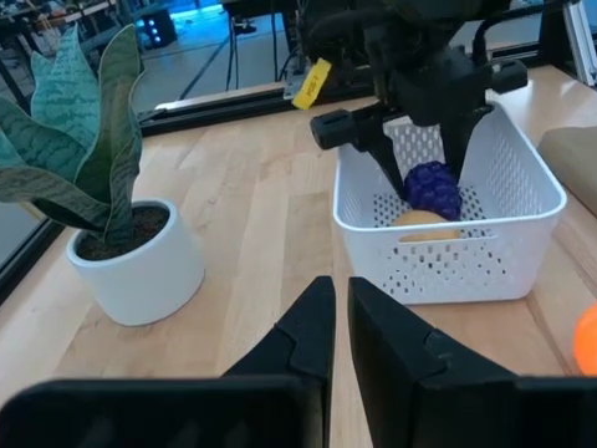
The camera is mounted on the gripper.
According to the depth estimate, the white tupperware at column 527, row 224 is 9.8 inches from the camera.
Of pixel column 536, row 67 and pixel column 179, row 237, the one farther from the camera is pixel column 536, row 67.
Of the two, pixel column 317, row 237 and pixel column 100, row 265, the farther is pixel column 317, row 237.
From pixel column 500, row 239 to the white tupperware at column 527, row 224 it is 0.7 inches.
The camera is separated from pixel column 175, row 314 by 14.1 inches.
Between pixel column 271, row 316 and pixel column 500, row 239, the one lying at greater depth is pixel column 271, row 316.
